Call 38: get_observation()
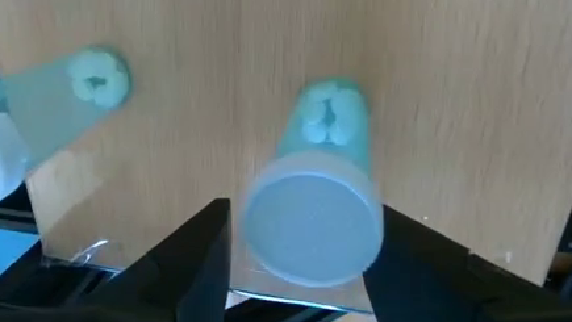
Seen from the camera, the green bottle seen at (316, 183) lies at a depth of 8 centimeters.
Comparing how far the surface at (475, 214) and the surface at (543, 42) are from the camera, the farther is the surface at (475, 214).
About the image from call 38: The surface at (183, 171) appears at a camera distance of 16 centimeters.
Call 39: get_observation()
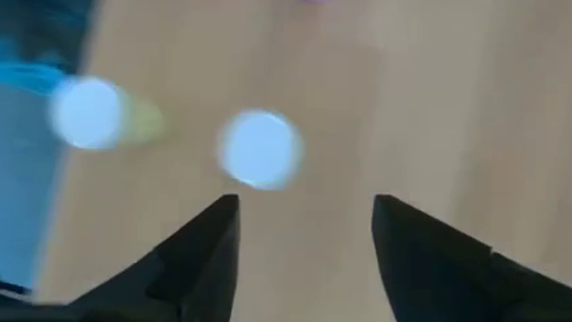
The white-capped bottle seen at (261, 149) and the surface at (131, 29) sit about 11 centimeters from each other.
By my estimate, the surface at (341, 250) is 21 centimeters from the camera.
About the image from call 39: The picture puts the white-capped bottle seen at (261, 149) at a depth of 15 centimeters.
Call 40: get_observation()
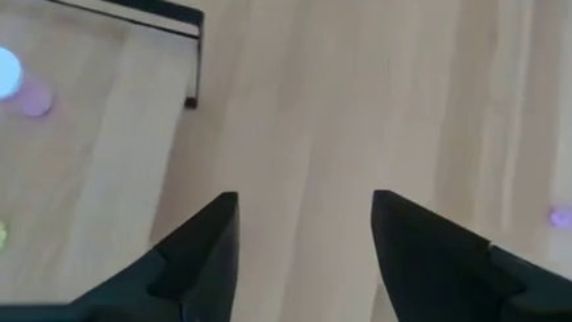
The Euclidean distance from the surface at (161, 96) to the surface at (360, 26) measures 28 centimeters.
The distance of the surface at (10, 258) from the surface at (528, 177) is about 51 centimeters.
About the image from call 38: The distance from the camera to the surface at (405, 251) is 8 centimeters.
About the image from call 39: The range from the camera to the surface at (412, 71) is 21 centimeters.
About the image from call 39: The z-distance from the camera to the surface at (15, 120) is 112 centimeters.
